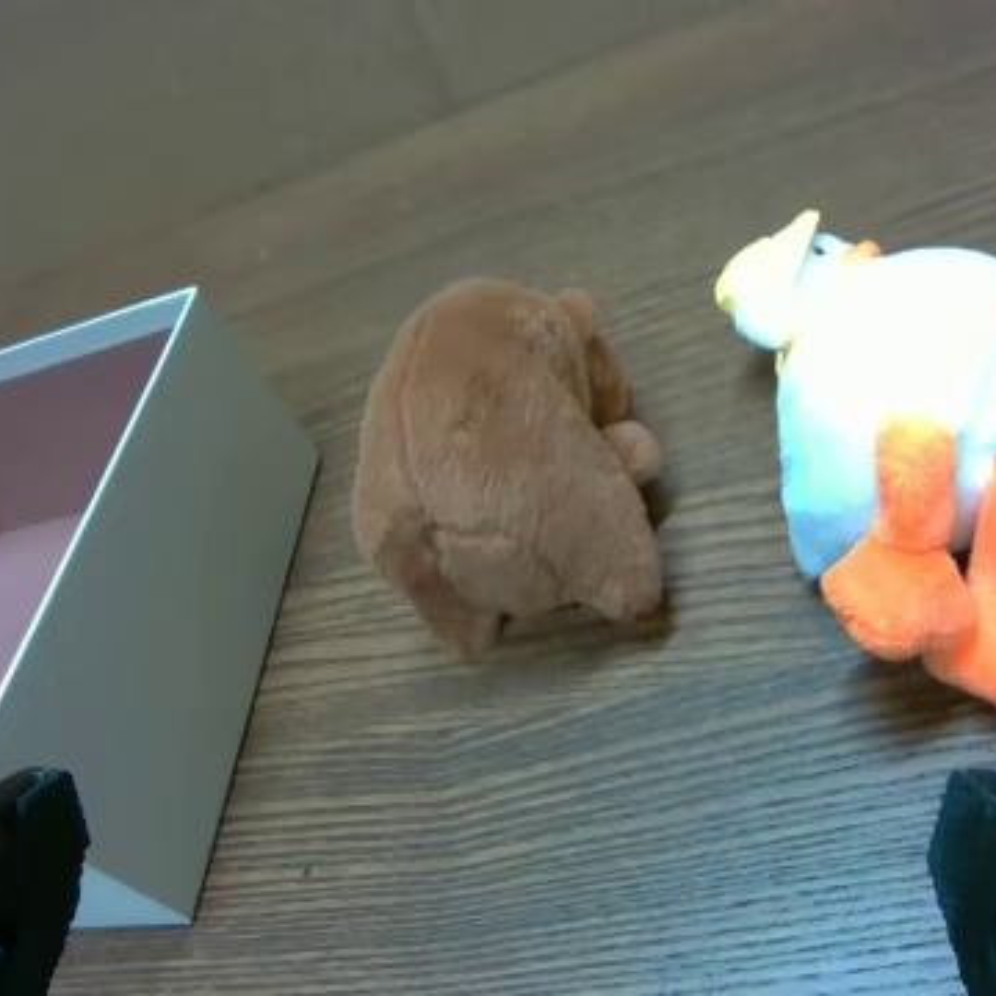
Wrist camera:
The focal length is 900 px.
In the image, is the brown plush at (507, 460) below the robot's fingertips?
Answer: no
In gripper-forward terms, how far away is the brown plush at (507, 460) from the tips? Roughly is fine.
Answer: ~14 cm
